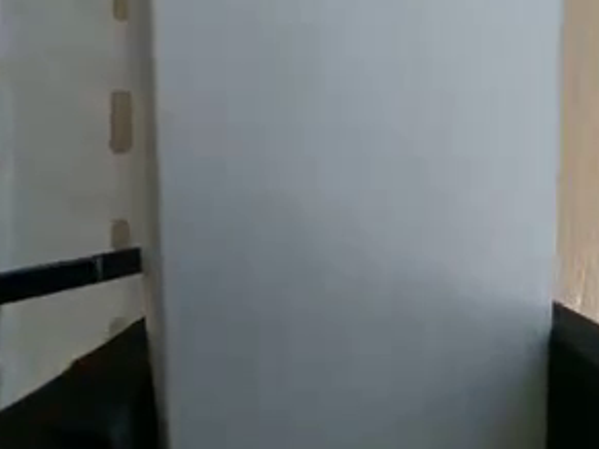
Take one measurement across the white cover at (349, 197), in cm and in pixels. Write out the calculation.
Actual size ≈ 4.3 cm
Opposite edges: (159, 197), (554, 197)
Apparent size = 554 − 159 = 395 px
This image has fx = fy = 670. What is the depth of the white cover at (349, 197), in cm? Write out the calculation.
Distance from the camera = focal length × actual size ÷ apparent size = 670 × 4.3 ÷ 395 = 7.3 cm
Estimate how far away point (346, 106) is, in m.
0.068
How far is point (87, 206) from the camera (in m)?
0.145
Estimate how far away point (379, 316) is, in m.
0.072
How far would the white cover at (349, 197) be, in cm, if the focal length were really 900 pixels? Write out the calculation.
Distance from the camera = focal length × actual size ÷ apparent size = 900 × 4.3 ÷ 395 = 9.8 cm
